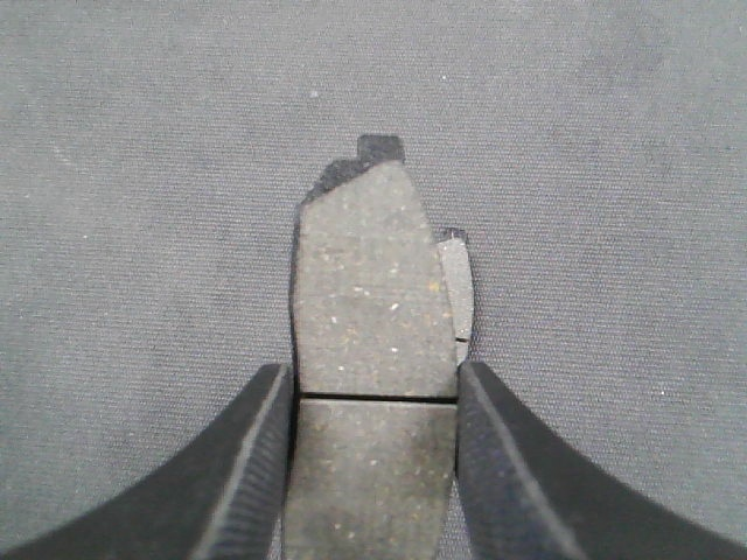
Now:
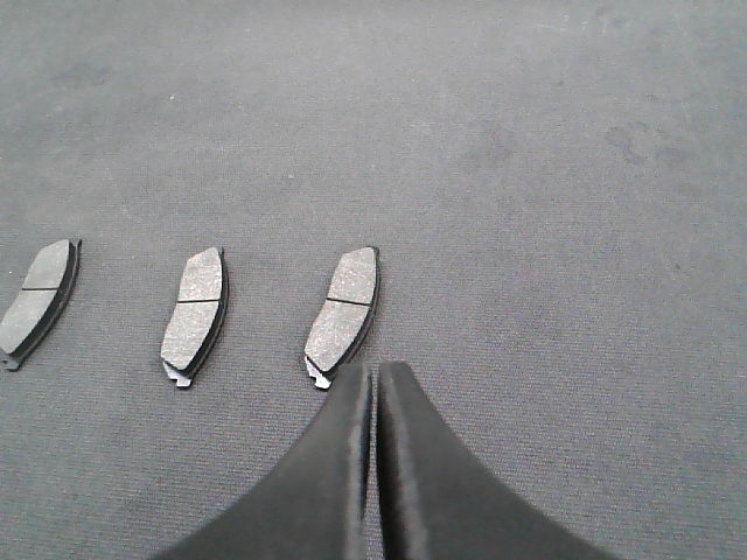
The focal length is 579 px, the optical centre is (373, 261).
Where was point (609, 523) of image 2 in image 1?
out of view
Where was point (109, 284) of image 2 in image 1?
[56, 284]
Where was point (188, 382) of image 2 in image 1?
hidden
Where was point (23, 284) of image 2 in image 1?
out of view
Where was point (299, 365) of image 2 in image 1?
hidden
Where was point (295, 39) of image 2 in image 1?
out of view
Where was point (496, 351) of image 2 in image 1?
[657, 412]
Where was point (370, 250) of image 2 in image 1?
[460, 242]
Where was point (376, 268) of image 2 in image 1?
[471, 275]
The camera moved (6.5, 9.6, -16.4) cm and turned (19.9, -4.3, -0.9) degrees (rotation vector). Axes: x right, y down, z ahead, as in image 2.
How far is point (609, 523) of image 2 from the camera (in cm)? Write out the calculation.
Same point in image 1: out of view, so can't triangulate
Estimated depth ≈ 31.2 cm
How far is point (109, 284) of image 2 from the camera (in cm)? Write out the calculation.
Same point in image 1: (56, 284)
Lens distortion: small
Corrected for the turn = (56, 284) rotated by (-19.9, 4.3, 0.9) degrees = (87, 487)
Shift in y = 487 − 284 = 203 px
Pixels from centre = 487 − 261 = 226 px
Depth = (focal length × move down − pixels from centre × move ahead) / shift = (579 × 9.6 − 226 × (-16.4)) / 203 = (5558.4 − (-3706.4)) / 203 = 9264.8 / 203 = 45.6 cm
